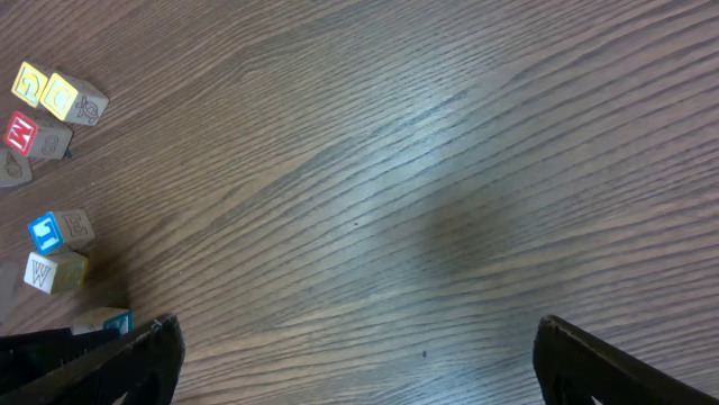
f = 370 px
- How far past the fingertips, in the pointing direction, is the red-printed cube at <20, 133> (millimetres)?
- roughly 229 mm
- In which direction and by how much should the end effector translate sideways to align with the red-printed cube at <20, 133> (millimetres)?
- 287 mm left
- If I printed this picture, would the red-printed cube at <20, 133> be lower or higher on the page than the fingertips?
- higher
